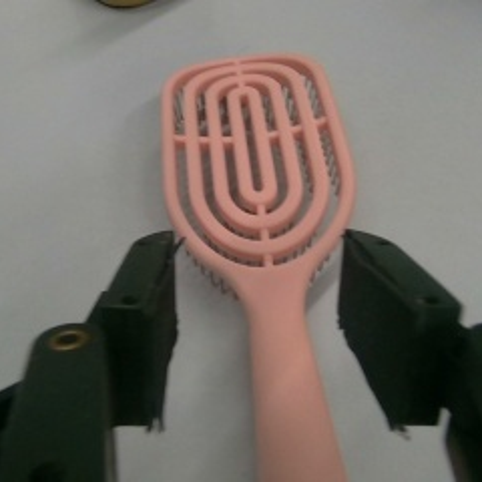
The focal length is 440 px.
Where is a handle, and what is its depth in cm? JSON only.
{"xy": [300, 456], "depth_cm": 12.4}
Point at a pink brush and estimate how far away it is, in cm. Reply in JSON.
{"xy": [258, 175], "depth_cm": 17.1}
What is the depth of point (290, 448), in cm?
12.6
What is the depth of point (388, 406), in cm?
8.1
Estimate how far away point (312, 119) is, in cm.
17.6
